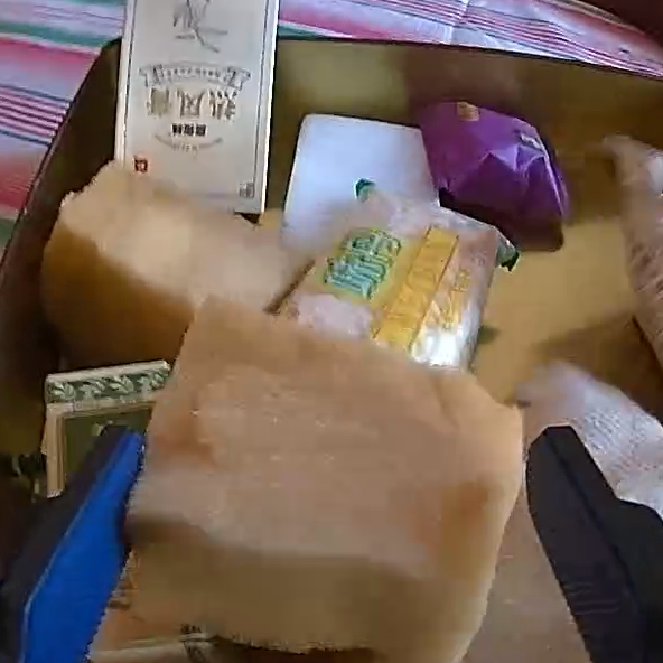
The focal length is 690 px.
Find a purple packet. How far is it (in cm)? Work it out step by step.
Location: (498, 164)
Opposite edges: (416, 123), (568, 212)
Apparent size = sqrt((568 - 416)**2 + (212 - 123)**2) = 176 px
Real size ~ 7.2 cm
Depth = focal length * real size / apparent size = 690 * 7.2 / 176 = 28.2 cm
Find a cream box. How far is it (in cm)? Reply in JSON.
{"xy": [202, 74], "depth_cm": 21.3}
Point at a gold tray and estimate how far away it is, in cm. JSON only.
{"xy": [17, 320], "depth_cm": 17.6}
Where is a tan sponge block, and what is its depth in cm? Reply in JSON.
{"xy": [330, 500], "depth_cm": 10.4}
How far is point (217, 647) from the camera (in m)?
0.13
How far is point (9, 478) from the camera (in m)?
0.16
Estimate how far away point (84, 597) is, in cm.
8.1
